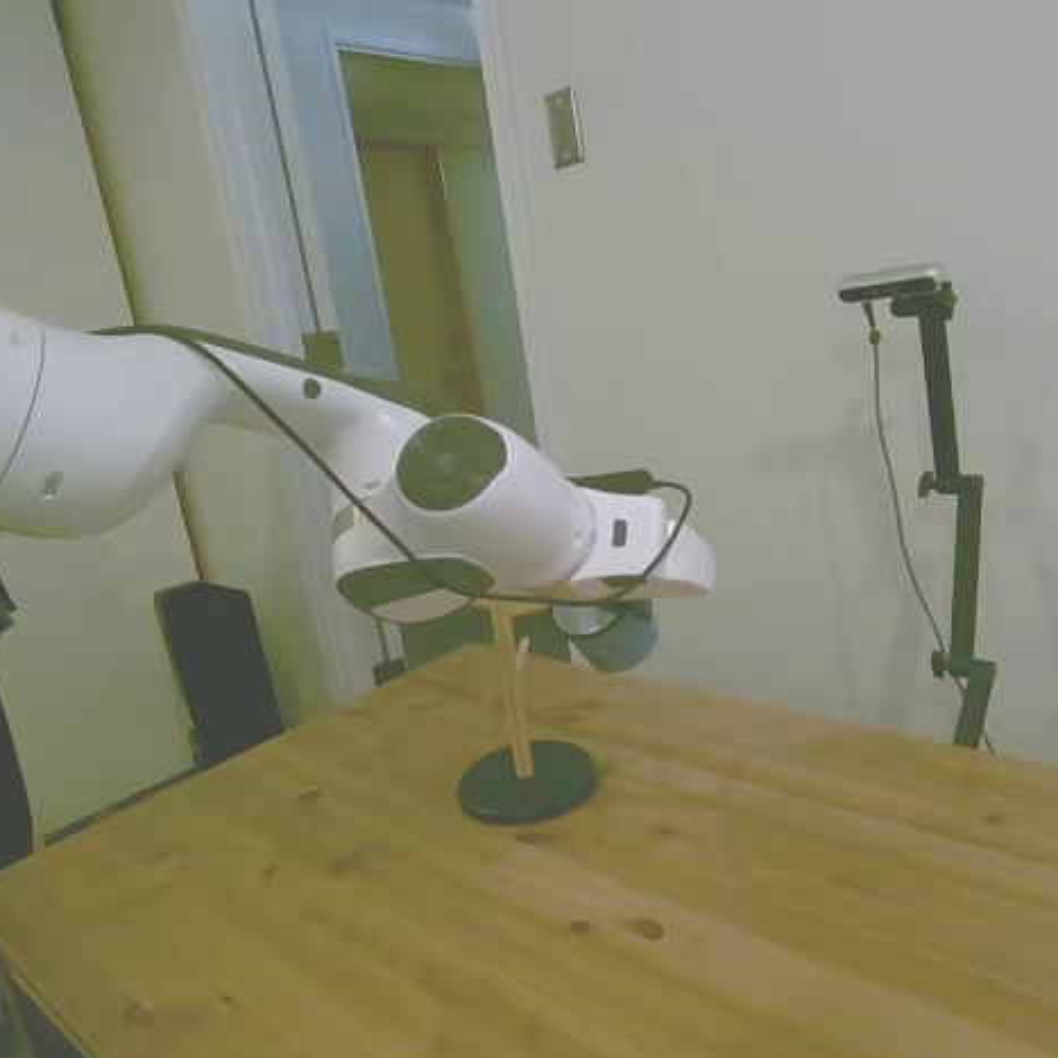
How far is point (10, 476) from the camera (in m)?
0.42
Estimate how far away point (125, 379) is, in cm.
46.0
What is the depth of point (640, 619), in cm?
81.3
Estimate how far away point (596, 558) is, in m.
0.64
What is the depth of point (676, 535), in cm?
67.0
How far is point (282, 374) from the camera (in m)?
0.57
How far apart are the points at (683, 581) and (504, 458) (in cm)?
18.6
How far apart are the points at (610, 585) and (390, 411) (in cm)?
20.2
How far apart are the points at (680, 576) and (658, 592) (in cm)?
5.4
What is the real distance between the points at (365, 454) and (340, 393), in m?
0.04
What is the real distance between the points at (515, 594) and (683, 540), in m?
0.16
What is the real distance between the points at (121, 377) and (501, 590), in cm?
34.6
